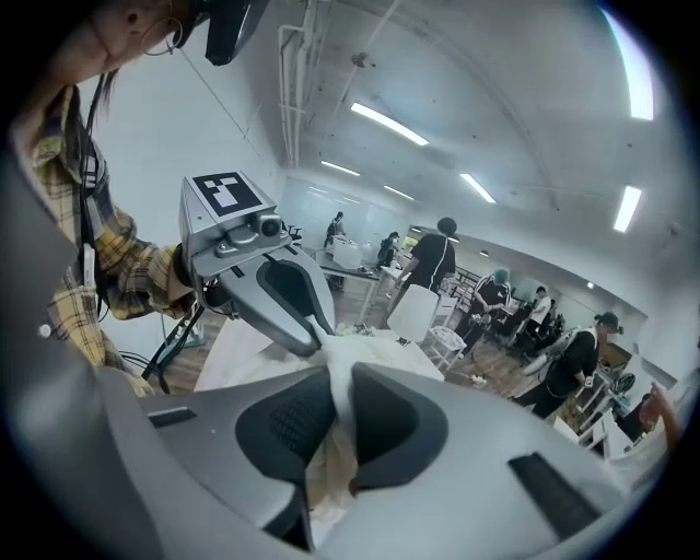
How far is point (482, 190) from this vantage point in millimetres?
2341

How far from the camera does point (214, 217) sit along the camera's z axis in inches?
4.22

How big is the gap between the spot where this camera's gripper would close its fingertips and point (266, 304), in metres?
0.066

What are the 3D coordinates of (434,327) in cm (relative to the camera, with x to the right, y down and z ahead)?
(102.9, 59.4, 182.0)

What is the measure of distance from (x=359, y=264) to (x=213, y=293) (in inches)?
77.79

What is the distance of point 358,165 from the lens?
455.1cm

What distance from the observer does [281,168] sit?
13.865 feet

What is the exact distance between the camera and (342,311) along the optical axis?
8.230ft

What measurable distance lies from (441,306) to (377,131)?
148.54 inches

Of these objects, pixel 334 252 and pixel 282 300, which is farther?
pixel 334 252

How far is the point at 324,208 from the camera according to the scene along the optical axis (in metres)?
4.818

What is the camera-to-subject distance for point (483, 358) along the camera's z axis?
7.070 feet

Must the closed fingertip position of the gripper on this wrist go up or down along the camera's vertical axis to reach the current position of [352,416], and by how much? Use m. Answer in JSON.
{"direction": "down", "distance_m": 0.041}

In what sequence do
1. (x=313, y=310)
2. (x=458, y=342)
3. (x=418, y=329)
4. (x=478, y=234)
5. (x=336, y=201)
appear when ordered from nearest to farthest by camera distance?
(x=313, y=310) → (x=418, y=329) → (x=458, y=342) → (x=478, y=234) → (x=336, y=201)

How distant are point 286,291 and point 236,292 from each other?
65 millimetres

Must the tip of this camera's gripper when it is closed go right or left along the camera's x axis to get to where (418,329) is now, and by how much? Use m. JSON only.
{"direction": "right", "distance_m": 0.250}

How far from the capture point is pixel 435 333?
1.695 m

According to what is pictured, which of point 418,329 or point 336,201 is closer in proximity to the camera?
point 418,329

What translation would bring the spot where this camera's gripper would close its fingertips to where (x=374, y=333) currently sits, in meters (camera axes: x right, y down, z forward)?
(0.104, 0.158, 0.509)

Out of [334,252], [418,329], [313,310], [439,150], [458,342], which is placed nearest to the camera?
[313,310]

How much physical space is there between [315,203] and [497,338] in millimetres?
5896

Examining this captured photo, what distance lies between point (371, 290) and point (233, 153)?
8.176 ft

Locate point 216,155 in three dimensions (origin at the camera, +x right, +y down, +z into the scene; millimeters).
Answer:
(-1390, -1278, 1186)

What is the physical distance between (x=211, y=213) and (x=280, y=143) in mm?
4943

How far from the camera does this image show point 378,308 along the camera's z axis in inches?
114.15

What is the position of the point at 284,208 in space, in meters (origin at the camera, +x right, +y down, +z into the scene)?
(-1.958, -2.126, 4.575)
